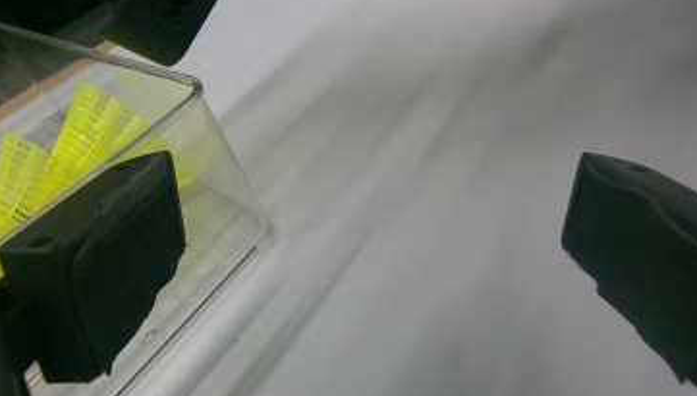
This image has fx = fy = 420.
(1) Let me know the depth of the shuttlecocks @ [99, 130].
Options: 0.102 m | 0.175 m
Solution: 0.175 m
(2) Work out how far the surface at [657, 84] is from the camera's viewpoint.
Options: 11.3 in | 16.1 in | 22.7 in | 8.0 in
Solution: 8.0 in
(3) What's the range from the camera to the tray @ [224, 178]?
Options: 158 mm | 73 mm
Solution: 158 mm
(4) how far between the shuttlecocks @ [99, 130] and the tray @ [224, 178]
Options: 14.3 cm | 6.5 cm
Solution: 6.5 cm
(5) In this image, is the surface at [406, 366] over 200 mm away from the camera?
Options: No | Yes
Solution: No
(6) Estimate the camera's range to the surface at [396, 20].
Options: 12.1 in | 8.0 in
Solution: 12.1 in
